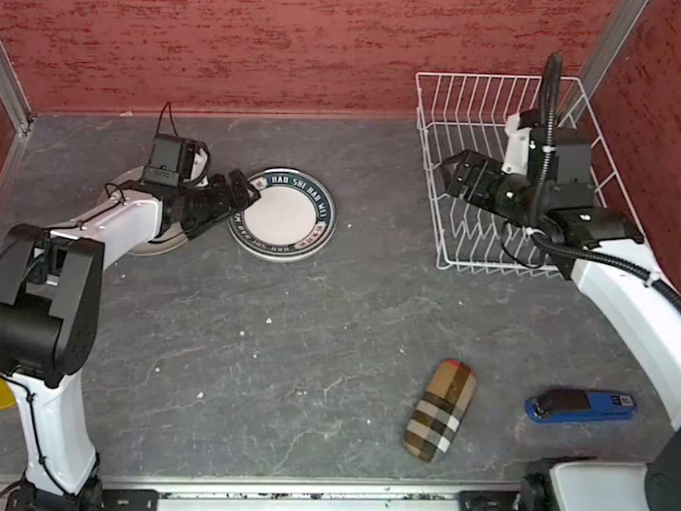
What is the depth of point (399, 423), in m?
0.839
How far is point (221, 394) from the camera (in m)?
0.866
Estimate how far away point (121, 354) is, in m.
0.904
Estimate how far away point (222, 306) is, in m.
0.961
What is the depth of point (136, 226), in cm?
68.8
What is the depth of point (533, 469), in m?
0.693
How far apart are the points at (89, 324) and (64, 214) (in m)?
0.583
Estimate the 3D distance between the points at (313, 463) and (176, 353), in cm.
26.5
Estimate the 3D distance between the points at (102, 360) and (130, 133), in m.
0.498
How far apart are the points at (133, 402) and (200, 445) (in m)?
0.121
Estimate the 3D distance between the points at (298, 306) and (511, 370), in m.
0.350
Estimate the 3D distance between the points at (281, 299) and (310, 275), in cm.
7.1
